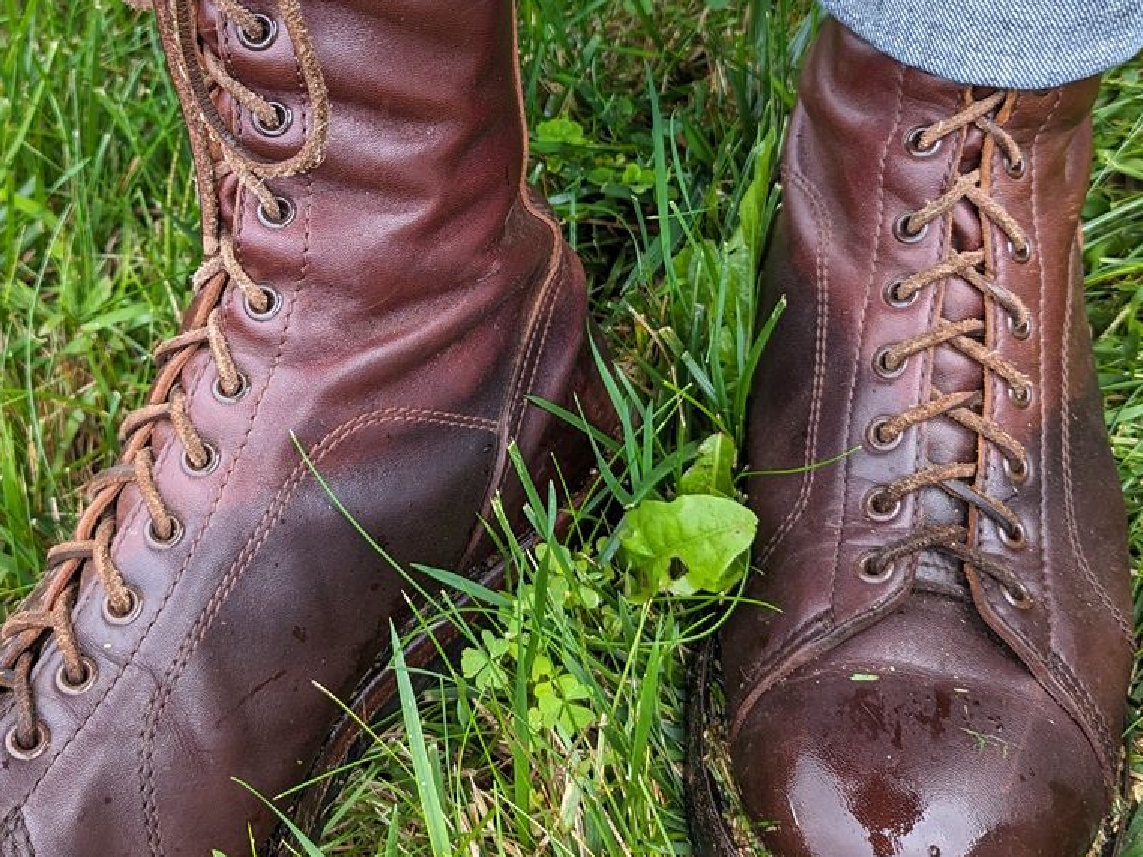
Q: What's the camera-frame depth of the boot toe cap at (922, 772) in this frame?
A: 54.7 cm
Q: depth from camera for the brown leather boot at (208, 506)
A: 58.5 cm
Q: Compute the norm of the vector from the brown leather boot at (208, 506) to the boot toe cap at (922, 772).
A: 18.1 cm
